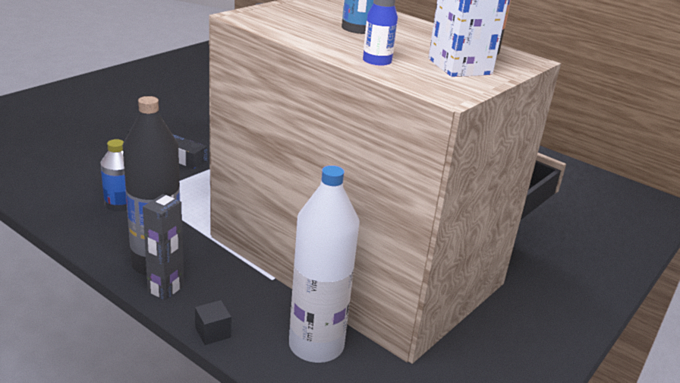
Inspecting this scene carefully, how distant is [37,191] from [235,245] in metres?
0.45

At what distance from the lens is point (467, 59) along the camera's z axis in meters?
0.97

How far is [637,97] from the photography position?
1620 mm

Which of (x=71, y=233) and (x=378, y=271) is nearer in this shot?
(x=378, y=271)

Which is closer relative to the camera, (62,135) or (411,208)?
(411,208)

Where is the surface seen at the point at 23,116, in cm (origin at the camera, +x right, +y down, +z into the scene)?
(-76.3, -18.0, 169.5)

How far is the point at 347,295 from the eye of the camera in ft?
3.40

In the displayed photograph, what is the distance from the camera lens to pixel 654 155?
1.64m

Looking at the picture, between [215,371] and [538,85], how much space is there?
644 millimetres

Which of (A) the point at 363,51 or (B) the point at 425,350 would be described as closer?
(A) the point at 363,51

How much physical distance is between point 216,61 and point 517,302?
665mm

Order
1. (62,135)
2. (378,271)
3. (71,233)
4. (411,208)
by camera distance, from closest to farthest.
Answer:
(411,208), (378,271), (71,233), (62,135)

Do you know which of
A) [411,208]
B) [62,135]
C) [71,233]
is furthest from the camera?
[62,135]

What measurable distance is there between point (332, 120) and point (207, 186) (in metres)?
0.55

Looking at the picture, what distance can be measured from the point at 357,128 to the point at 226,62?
0.900 feet

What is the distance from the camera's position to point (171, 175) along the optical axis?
3.743ft

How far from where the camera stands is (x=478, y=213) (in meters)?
1.06

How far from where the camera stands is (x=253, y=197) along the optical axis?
1205mm

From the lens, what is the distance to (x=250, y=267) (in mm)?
1265

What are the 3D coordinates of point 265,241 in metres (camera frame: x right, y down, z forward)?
(-0.130, 0.087, 1.225)

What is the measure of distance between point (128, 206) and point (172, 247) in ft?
0.35

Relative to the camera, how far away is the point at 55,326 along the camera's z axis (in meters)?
2.12

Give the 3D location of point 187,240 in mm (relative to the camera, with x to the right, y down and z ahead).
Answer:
(-285, 92, 1318)
